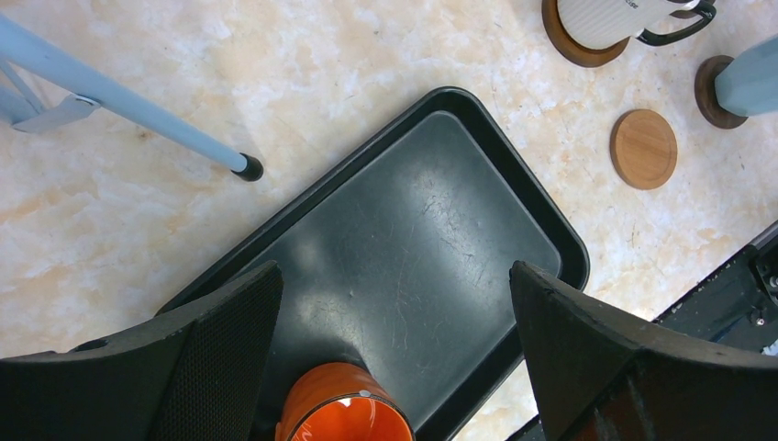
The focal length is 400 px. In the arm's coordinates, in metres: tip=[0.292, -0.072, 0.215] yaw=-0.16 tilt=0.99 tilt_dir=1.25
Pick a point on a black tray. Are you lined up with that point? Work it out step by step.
Black tray: at (441, 231)
Going straight down, the gripper lands at: (337, 266)
Error right in the image ≈ 0.096 m
Error up in the image ≈ 0.033 m
Image right, in the arm's axes = (cos(yaw), sin(yaw)) = (cos(-0.16), sin(-0.16)) = (0.987, -0.159)
Image up, in the arm's axes = (-sin(yaw), cos(yaw)) = (0.159, 0.987)
Move = error right × image right + error up × image up = 0.096 × (0.987, -0.159) + 0.033 × (0.159, 0.987) = (0.100, 0.017) m
New position = tip + move = (0.292, -0.072) + (0.100, 0.017) = (0.392, -0.055) m
Length of the move = √(0.100² + 0.017²) = 0.101 m
Lined up (within 0.02 m)? 0.101 ≥ 0.02, so no
